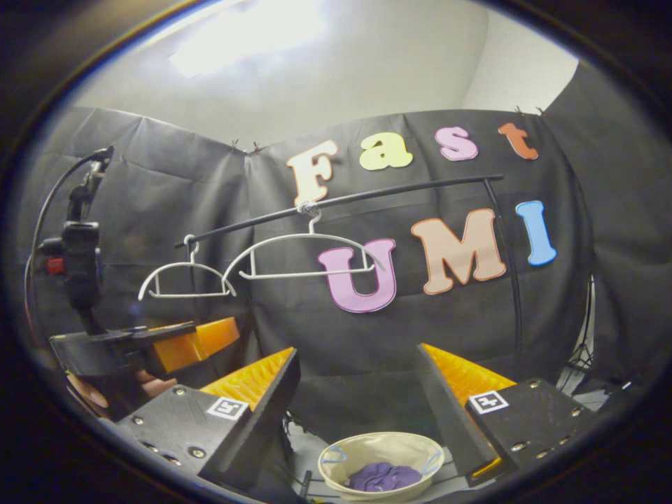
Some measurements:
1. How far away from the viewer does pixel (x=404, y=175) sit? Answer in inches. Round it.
33in
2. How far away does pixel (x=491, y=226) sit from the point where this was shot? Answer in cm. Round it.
69cm
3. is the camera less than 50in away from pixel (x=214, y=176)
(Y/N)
Y
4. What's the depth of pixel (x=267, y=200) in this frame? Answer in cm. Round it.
99cm
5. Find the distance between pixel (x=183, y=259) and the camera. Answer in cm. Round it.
69cm
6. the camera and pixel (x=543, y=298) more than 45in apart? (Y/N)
N
